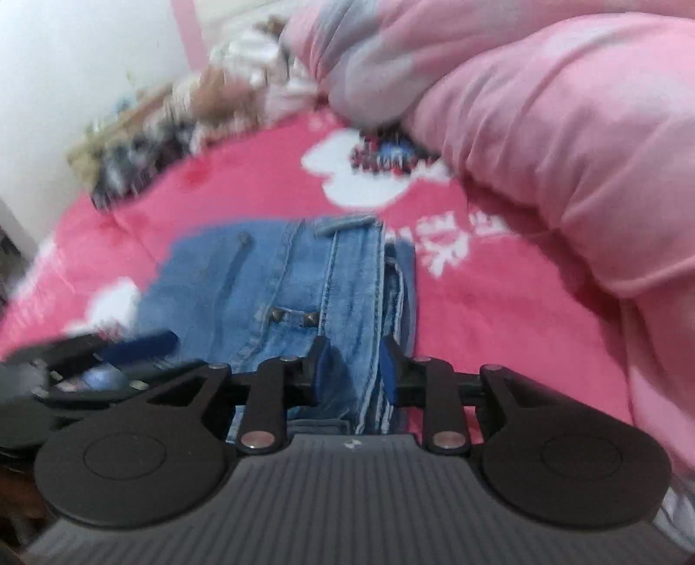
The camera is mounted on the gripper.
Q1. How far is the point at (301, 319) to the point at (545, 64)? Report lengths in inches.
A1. 8.4 inches

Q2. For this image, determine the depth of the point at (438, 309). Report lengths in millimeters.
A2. 211 millimeters

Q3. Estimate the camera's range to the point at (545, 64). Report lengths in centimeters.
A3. 14.0 centimeters

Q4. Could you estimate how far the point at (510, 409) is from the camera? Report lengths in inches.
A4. 2.5 inches

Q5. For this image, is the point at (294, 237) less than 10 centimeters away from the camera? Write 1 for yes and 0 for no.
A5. 0

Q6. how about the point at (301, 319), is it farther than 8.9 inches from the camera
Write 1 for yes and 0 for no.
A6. 0

